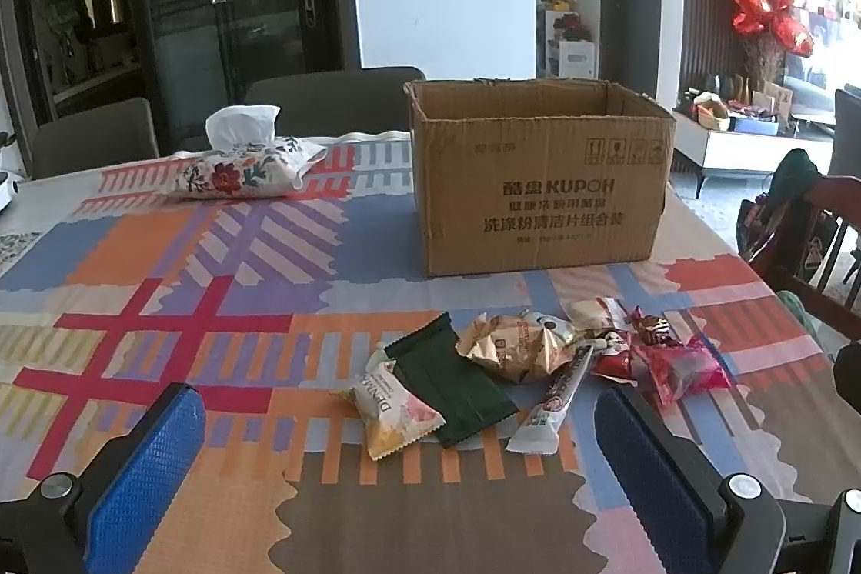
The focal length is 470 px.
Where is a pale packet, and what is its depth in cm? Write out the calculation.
Position in the image: (391, 411)
Endpoints: (368, 367), (410, 444)
Size in pixels = √((410 − 368)² + (444 − 367)²) = 88 px
Actual size ≈ 5.6 cm
Distance = focal length × actual size ÷ size in pixels = 470 × 5.6 ÷ 88 = 29.9 cm
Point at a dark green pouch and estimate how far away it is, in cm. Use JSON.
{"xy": [448, 384], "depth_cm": 30.1}
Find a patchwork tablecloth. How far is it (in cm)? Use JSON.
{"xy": [160, 338], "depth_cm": 38.1}
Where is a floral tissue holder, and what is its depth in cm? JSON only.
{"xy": [245, 172], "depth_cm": 60.1}
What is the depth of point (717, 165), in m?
2.047
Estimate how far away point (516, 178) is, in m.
0.382
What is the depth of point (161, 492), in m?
0.081
